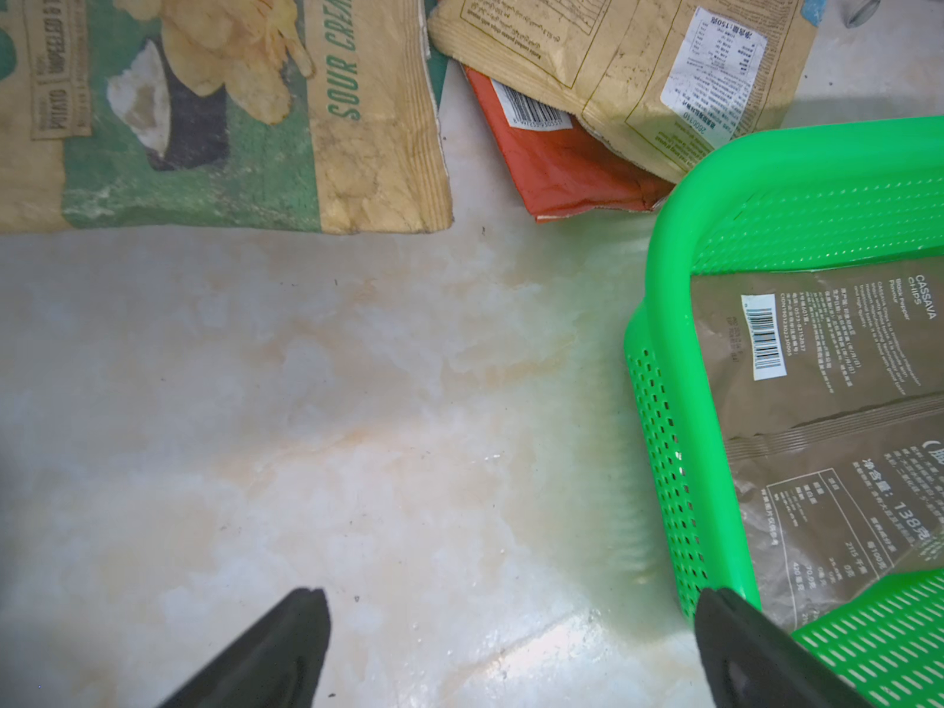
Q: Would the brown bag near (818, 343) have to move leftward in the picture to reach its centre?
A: yes
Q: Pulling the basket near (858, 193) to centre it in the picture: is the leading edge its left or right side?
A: left
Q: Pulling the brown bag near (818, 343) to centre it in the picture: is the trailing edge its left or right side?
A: right
